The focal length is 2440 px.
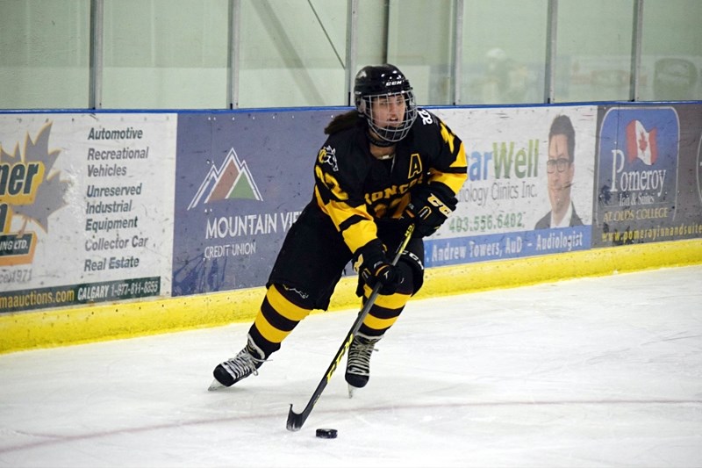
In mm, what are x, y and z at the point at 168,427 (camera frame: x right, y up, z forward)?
(-580, -614, 7750)

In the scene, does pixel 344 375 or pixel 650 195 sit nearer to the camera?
pixel 344 375

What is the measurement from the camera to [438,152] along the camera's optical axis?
8305mm

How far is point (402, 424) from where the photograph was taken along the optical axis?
7934mm

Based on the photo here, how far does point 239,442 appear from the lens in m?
7.41

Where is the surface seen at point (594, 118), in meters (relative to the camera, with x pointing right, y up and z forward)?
(1.45, 0.69, 14.53)

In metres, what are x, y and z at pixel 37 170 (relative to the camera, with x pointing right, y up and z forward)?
(-1.26, 0.25, 9.77)

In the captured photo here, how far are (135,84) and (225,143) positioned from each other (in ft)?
1.72

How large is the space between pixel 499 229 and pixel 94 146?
397cm

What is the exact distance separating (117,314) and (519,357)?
1.73 metres

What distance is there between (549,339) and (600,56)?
15.9ft

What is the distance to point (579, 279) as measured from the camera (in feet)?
46.3

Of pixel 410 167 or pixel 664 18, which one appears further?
pixel 664 18

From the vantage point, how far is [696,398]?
8844mm

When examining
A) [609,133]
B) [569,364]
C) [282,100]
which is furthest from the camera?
[609,133]

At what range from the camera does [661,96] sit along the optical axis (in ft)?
52.6

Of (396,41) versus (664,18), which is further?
(664,18)

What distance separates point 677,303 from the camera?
12.6 meters

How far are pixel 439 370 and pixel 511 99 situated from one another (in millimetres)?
5149

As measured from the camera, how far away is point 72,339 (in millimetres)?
10102

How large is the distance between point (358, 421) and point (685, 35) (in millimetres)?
8903

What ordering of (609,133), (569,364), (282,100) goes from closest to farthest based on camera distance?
(569,364) < (282,100) < (609,133)

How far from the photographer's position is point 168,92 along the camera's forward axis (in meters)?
11.2
